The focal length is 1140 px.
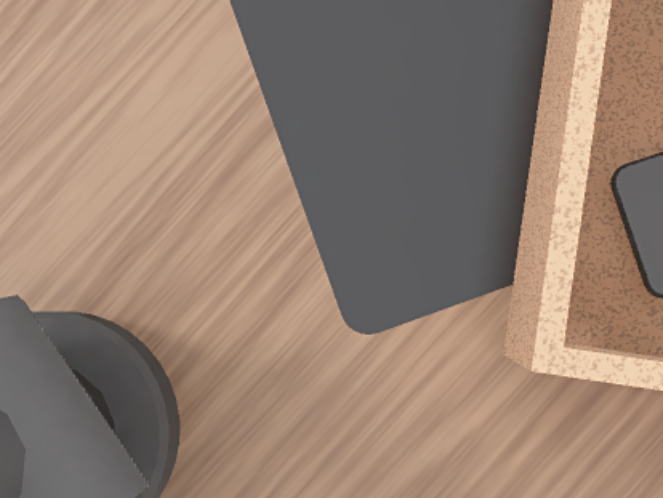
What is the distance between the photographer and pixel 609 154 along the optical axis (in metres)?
0.619

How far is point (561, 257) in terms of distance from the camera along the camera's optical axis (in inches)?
17.85

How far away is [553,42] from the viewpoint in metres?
0.586

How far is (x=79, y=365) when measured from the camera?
0.605 meters

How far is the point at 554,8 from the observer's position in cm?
60.9

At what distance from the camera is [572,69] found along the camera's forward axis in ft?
1.517

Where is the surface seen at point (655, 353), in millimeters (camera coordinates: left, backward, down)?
(-177, -611, 57)

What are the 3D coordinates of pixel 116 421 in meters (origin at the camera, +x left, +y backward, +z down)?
(0.112, -0.602, 0.090)

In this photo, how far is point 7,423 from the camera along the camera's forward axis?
0.494 m

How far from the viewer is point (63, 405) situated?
515 millimetres

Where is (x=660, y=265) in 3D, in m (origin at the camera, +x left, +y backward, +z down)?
(-0.178, -0.605, 0.009)

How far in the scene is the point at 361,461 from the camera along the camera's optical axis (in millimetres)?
625
